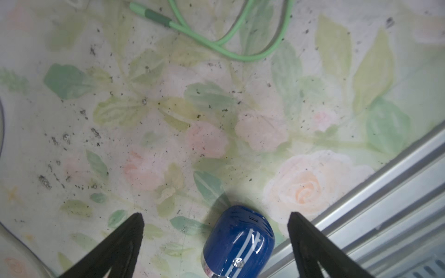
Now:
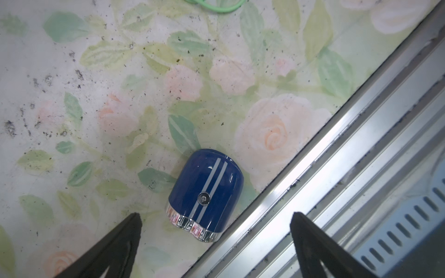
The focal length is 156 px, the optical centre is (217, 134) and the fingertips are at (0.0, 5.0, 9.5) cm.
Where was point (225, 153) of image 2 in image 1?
[253, 205]
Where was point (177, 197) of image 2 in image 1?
[212, 255]
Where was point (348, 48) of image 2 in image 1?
[410, 96]
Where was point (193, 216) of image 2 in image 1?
[228, 275]
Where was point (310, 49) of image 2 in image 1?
[359, 100]
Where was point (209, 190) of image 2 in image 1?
[243, 256]
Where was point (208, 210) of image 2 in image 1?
[243, 271]
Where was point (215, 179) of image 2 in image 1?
[249, 248]
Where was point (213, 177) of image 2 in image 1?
[246, 247]
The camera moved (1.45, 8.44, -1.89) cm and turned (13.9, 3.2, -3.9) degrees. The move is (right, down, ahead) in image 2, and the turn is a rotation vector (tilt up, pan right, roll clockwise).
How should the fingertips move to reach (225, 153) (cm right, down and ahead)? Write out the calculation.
Same point in image 1: (253, 205)
Lens distortion: small
Corrected for the turn = (253, 205) rotated by (-13.9, -3.2, 3.9) degrees = (242, 259)
Disparity in y = 259 − 153 = 106 px
Pixels from centre = 259 − 134 = 125 px
Depth = (focal length × move down − pixels from centre × move ahead) ÷ disparity = (156 × 8.44 − 125 × (-1.89)) ÷ 106 = (1316.64 − (-236.25)) ÷ 106 = 1552.89 ÷ 106 = 14.6 cm
Right of the camera ≈ 0.7 cm
Down from the camera ≈ 1.6 cm
From the fingertips = (right, down, depth) − fingertips = (0.7, 1.6, 14.6) − (0.0, 5.0, 9.5) = (0.7, -3.4, 5.1) cm
Between the fingers? no
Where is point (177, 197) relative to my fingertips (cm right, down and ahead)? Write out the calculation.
Same point in image 1: (212, 255)
Lens distortion: small
Corrected for the turn = (212, 255) rotated by (-13.9, -3.2, 3.9) degrees = (189, 331)
Disparity in y = 331 − 197 = 134 px
Pixels from centre = 331 − 134 = 197 px
Depth = (focal length × move down − pixels from centre × move ahead) ÷ disparity = (156 × 8.44 − 197 × (-1.89)) ÷ 134 = (1316.64 − (-372.33)) ÷ 134 = 1688.97 ÷ 134 = 12.6 cm
Right of the camera ≈ -3.2 cm
Down from the camera ≈ 4.7 cm
From the fingertips = (right, down, depth) − fingertips = (-3.2, 4.7, 12.6) − (0.0, 5.0, 9.5) = (-3.2, -0.3, 3.1) cm
Between the fingers? no
